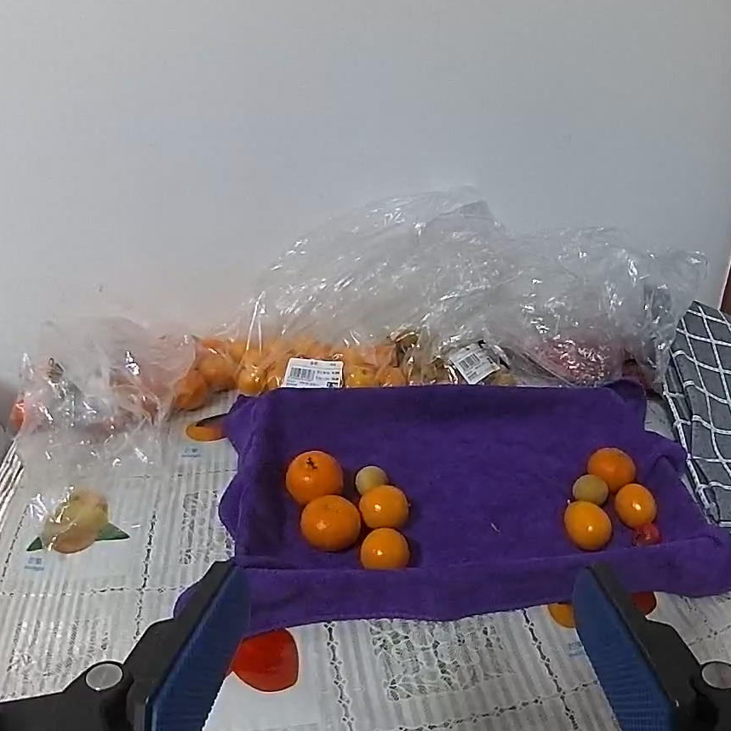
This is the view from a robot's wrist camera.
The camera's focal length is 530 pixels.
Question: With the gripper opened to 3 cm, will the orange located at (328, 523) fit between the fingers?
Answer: No.

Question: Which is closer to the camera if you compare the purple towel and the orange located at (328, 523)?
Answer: Closer: the orange

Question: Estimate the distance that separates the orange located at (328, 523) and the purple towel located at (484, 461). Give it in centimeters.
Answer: Approximately 15.7 cm.

